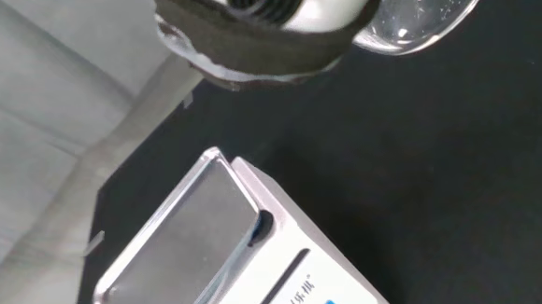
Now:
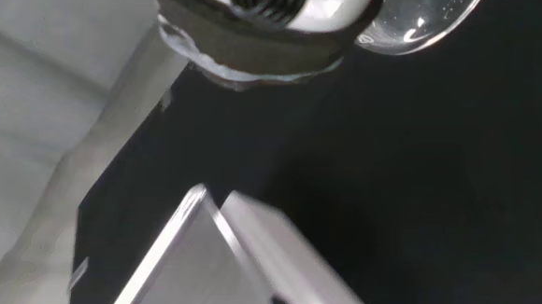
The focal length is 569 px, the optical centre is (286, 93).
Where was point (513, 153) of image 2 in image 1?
[443, 129]
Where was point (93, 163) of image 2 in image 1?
[111, 162]
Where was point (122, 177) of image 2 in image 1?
[143, 164]
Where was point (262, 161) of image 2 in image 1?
[263, 145]
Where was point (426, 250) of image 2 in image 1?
[377, 196]
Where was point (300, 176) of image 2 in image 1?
[292, 154]
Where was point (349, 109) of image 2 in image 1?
[336, 104]
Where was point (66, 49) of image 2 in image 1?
[103, 56]
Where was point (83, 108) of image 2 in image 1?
[110, 110]
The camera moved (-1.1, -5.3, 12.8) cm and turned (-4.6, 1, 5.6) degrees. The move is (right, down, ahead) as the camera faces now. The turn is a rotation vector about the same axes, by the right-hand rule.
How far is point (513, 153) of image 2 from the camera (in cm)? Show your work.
In image 1: (443, 129)
Lens distortion: small
With the camera's turn undone = (443, 129) rotated by (4.6, -1, -5.6) degrees = (433, 68)
Shift in y = 68 - 153 = -85 px
Pixels from centre = 68 - 93 = -25 px
Depth = (focal length * move down - pixels from centre * move ahead) / shift = (569 * (-5.3) - (-25) * 12.8) / (-85) = (-3015.7 - (-320)) / (-85) = -2695.7 / (-85) = 31.7 cm
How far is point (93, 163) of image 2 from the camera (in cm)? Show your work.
In image 1: (111, 162)
Lens distortion: small
With the camera's turn undone = (111, 162) rotated by (4.6, -1, -5.6) degrees = (107, 133)
Shift in y = 133 - 163 = -30 px
Pixels from centre = 133 - 93 = 40 px
Depth = (focal length * move down - pixels from centre * move ahead) / shift = (569 * (-5.3) - 40 * 12.8) / (-30) = (-3015.7 - 512) / (-30) = -3527.7 / (-30) = 117.6 cm
